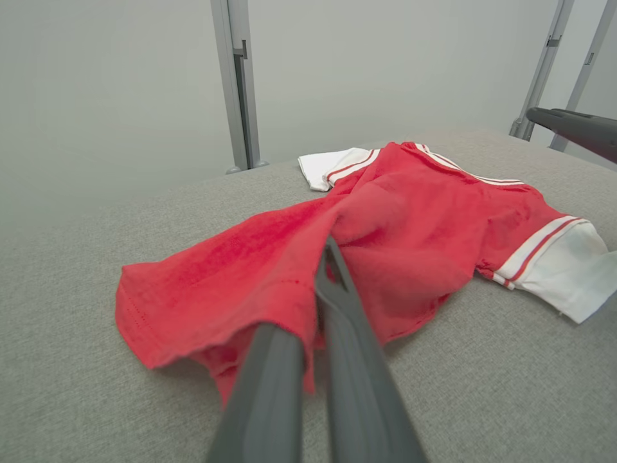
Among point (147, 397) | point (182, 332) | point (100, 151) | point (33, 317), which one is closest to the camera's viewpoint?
point (147, 397)

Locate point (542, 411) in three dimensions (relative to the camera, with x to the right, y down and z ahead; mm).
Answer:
(138, 107, 179)

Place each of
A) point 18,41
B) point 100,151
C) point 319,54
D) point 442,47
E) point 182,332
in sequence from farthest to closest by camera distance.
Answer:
point 442,47
point 319,54
point 100,151
point 18,41
point 182,332

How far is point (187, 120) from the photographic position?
0.638 m

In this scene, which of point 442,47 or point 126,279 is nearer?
point 126,279

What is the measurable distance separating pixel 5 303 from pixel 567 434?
399mm

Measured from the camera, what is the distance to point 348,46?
70.0 centimetres

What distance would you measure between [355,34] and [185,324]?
0.718m

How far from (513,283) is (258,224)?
0.712ft

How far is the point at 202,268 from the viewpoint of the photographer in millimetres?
257

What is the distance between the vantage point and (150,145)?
0.629 m

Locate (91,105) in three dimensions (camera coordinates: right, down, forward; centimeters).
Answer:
(-37.8, -22.0, 55.2)

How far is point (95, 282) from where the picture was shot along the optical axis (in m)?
0.266

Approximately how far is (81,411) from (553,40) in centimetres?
140.4

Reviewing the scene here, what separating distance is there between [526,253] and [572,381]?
0.104 meters

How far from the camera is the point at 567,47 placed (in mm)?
937

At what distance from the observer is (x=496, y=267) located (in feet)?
0.842

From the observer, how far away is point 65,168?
23.03 inches

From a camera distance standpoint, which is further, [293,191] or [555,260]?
[293,191]

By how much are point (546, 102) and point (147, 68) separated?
4.072ft

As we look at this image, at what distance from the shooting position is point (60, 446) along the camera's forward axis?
170mm

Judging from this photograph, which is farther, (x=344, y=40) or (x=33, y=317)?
(x=344, y=40)

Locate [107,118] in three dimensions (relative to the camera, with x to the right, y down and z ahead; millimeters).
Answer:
(-363, -204, 573)
